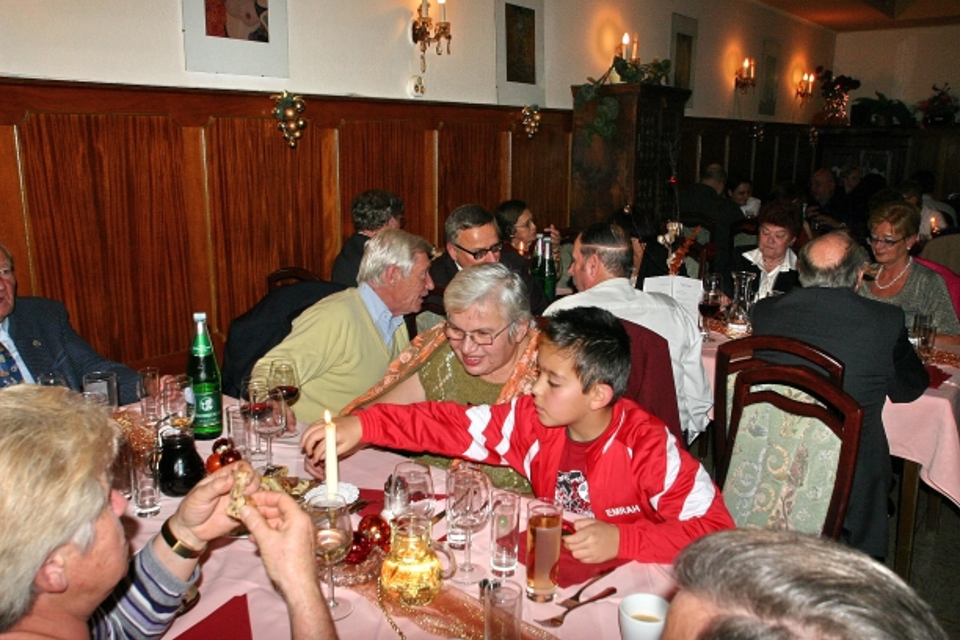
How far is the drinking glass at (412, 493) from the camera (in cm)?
171.9
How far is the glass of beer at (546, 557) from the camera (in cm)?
144.5
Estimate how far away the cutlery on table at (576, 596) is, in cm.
144.0
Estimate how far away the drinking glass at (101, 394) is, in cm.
234.4
